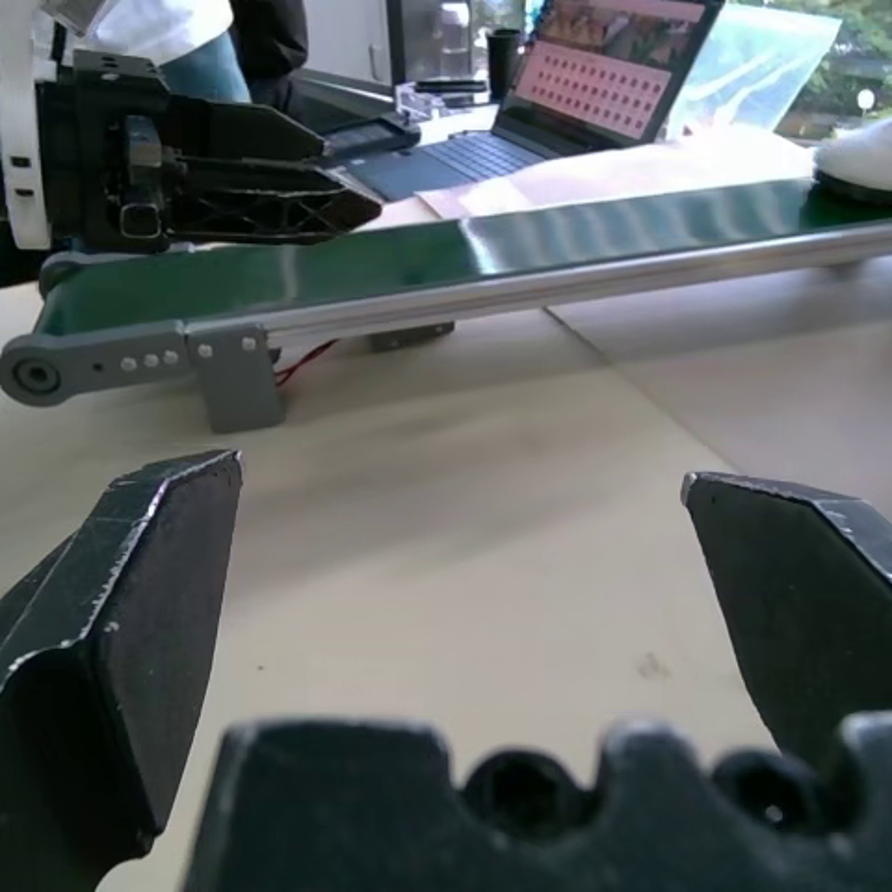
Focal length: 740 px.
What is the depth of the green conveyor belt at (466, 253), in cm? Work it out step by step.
Real size ≈ 45.1 cm
Edge pixels: (46, 304), (863, 205)
Apparent size = sqrt((863 - 46)^2 + (304 - 205)^2) = 823 px
Distance = focal length * real size / apparent size = 740 * 45.1 / 823 = 40.6 cm
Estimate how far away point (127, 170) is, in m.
0.25
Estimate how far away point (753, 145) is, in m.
0.67
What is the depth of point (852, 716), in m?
0.07
